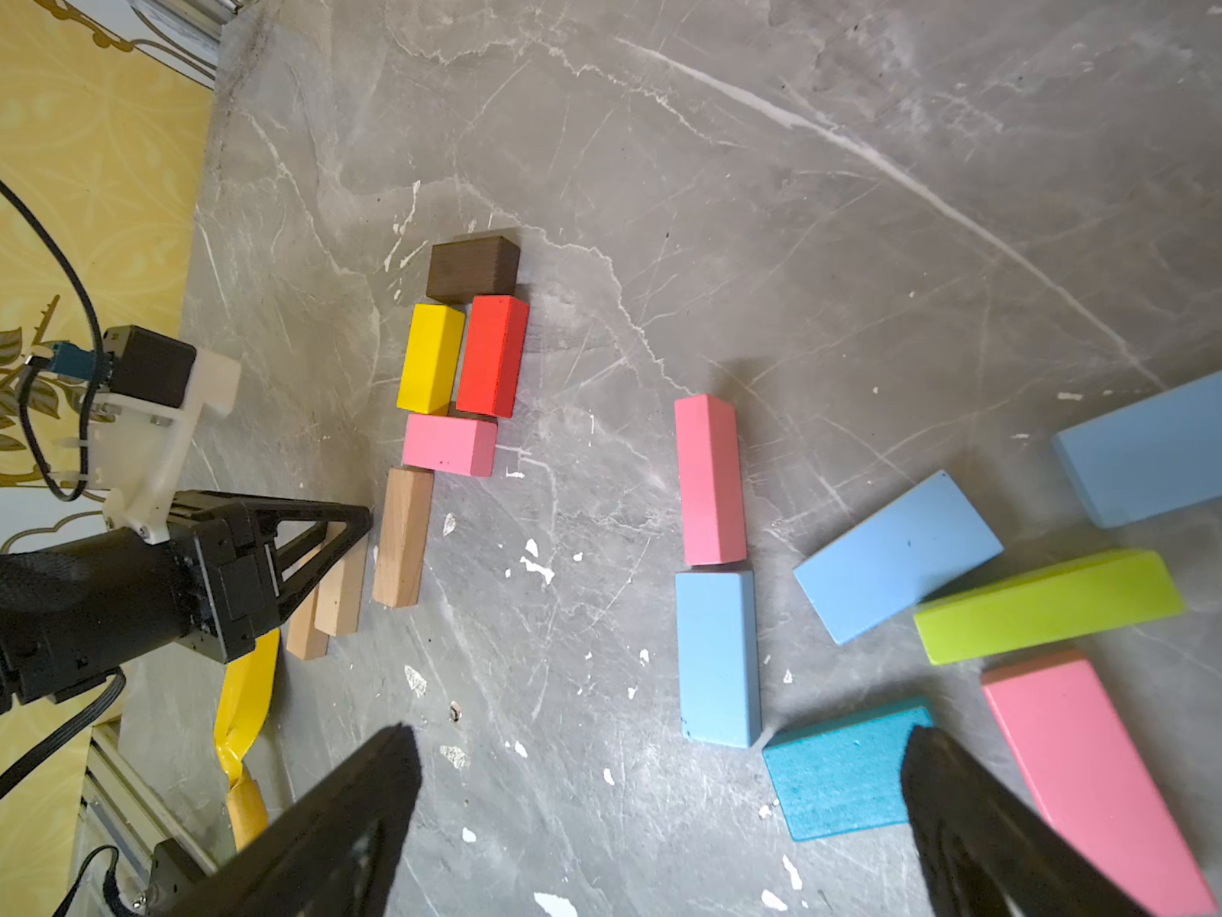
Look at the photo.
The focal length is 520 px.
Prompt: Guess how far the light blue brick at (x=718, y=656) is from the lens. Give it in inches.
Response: Approximately 7.8 in

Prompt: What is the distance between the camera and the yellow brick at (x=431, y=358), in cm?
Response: Approximately 30.2 cm

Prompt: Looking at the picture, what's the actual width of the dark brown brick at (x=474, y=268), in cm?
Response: Approximately 3.4 cm

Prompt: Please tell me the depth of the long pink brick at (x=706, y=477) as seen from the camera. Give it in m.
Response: Approximately 0.194 m

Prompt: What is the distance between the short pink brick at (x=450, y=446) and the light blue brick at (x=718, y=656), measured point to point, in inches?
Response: Approximately 7.1 in

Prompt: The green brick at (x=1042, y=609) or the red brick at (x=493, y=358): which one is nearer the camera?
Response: The green brick

